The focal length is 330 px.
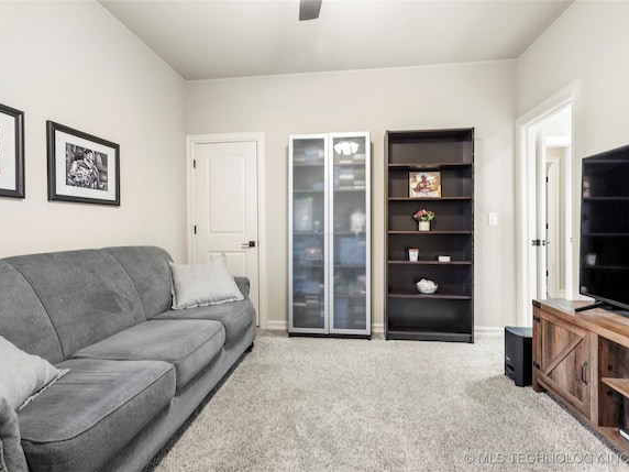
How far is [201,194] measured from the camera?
144 inches

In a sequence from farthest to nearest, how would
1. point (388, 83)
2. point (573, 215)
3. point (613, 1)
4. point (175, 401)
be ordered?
point (388, 83)
point (573, 215)
point (613, 1)
point (175, 401)

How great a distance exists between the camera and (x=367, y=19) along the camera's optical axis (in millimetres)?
2583

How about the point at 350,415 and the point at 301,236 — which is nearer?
the point at 350,415

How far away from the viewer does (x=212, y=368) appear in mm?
2057

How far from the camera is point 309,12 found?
198cm

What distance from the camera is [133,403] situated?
4.05ft

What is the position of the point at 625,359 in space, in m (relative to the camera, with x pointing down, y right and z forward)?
(0.60, 1.52, 1.62)

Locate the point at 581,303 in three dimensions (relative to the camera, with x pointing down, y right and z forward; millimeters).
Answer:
(420, 1671, 2080)

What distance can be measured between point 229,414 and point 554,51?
11.6 ft

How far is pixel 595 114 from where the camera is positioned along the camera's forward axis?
2.19m

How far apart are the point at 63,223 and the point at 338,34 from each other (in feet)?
8.27

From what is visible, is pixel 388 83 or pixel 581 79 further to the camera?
pixel 388 83

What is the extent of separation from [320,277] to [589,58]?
2.66 metres

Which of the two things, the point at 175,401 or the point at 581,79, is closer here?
the point at 175,401

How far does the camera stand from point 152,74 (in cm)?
306

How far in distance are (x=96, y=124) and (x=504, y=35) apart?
3354mm

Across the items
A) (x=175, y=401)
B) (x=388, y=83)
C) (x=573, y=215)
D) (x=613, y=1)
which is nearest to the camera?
(x=175, y=401)

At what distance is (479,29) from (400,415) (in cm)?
299

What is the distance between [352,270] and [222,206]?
1.57m

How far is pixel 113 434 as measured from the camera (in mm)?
1124

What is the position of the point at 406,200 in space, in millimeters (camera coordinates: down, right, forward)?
(-351, 915, 3302)

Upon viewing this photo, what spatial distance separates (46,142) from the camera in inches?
78.7
